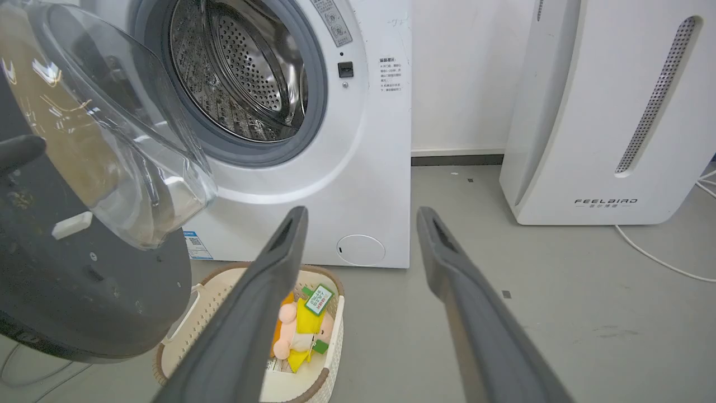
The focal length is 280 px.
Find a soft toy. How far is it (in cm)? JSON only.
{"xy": [306, 328], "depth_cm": 50.8}
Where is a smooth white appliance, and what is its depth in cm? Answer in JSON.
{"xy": [612, 140], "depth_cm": 55.4}
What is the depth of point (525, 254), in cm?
69.3
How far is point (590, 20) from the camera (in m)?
0.439
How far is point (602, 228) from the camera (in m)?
0.720
